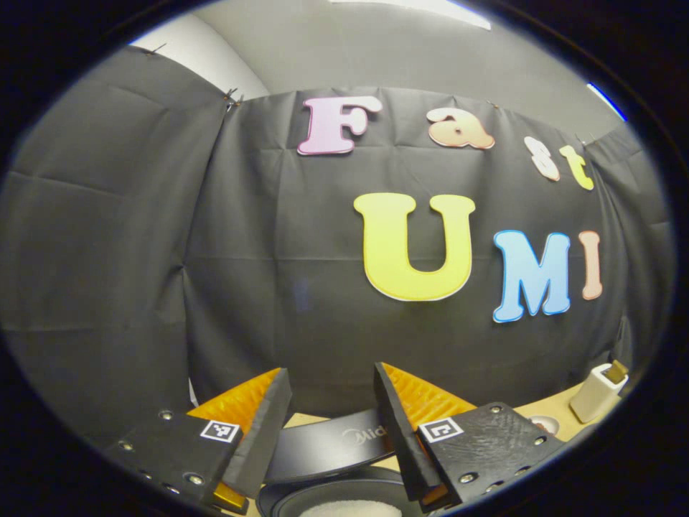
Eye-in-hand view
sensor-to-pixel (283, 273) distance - 59.5 cm.
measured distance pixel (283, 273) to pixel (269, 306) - 10.9 cm.
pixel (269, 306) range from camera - 58.1 cm.
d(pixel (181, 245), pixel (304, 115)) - 68.9 cm.
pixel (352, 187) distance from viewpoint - 63.2 cm.
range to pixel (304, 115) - 70.6 cm.
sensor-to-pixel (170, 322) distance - 50.9 cm.
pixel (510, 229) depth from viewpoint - 57.7 cm.
